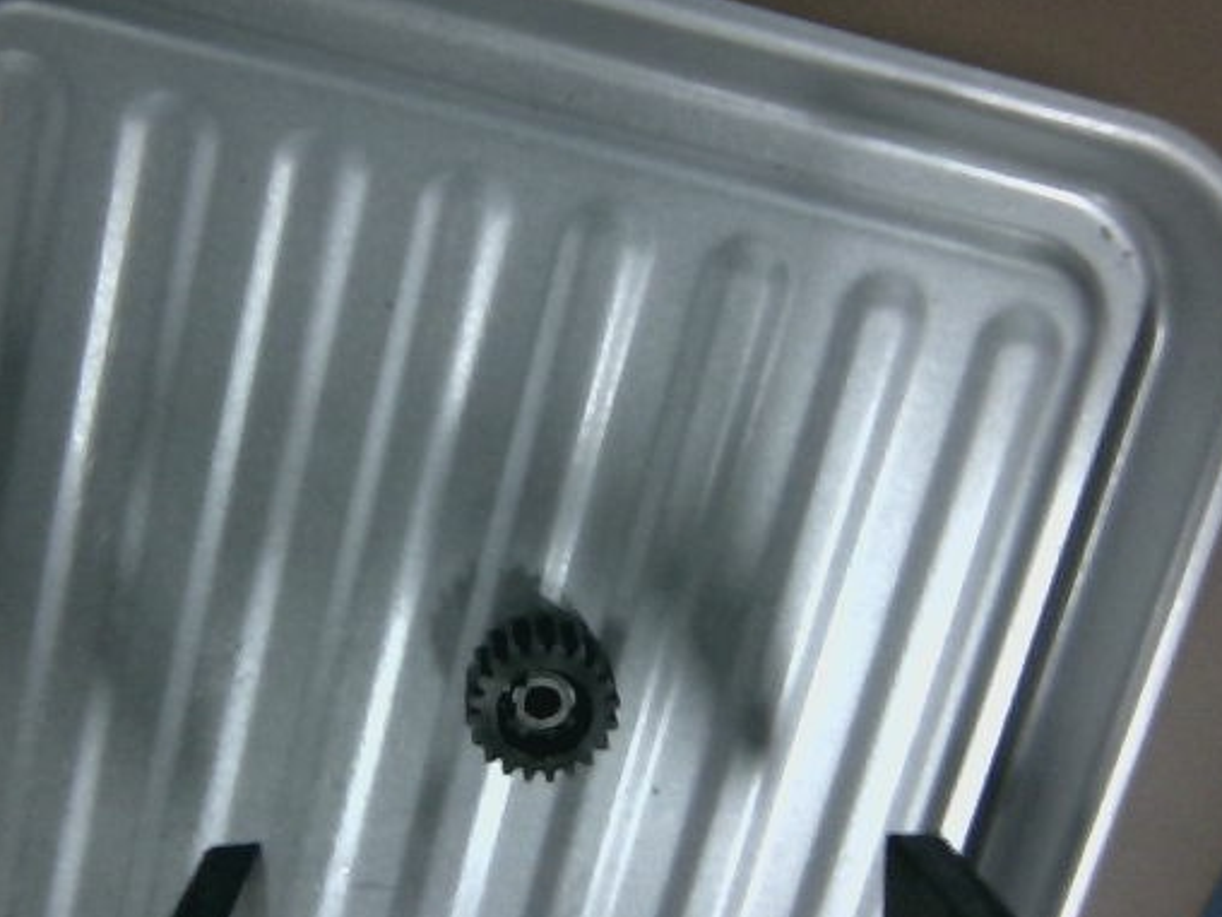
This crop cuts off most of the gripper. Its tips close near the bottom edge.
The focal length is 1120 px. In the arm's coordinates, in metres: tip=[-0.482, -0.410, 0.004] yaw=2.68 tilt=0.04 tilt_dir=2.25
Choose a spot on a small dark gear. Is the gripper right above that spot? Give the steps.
Small dark gear: at (542, 706)
Where the gripper would land: (561, 842)
Offset right in the picture ≈ -0.002 m
Offset up in the picture ≈ 0.025 m
Picture right, in the arm's axes = (cos(yaw), sin(yaw)) = (cos(2.68), sin(2.68)) = (-0.895, 0.445)
Picture up, in the arm's axes = (-sin(yaw), cos(yaw)) = (-0.445, -0.895)
Move = offset right × picture right + offset up × picture up = -0.002 × (-0.895, 0.445) + 0.025 × (-0.445, -0.895) = (-0.009, -0.023) m
Target = tip + move = (-0.482, -0.410) + (-0.009, -0.023) = (-0.491, -0.433) m
Distance to move = √((-0.009)² + (-0.023)²) = 0.025 m
Lined up (within 0.02 m)? 0.025 ≥ 0.02, so no
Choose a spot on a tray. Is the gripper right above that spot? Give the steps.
Tray: at (75, 256)
Where the gripper would land: (561, 842)
Offset right in the picture ≈ -0.066 m
Offset up in the picture ≈ 0.089 m
Picture right, in the arm's axes = (cos(yaw), sin(yaw)) = (cos(2.68), sin(2.68)) = (-0.895, 0.445)
Picture up, in the arm's axes = (-sin(yaw), cos(yaw)) = (-0.445, -0.895)
Move = offset right × picture right + offset up × picture up = -0.066 × (-0.895, 0.445) + 0.089 × (-0.445, -0.895) = (0.019, -0.109) m
Target = tip + move = (-0.482, -0.410) + (0.019, -0.109) = (-0.463, -0.519) m
Distance to move = √(0.019² + (-0.109)²) = 0.111 m
Lined up (within 0.02 m)? 0.111 ≥ 0.02, so no
